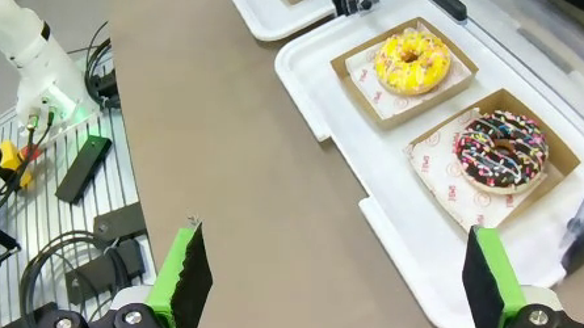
the box located at (x=406, y=105) physical width (cm) ... 14.4
the box located at (x=406, y=105) distance to camera (cm) ... 56.6
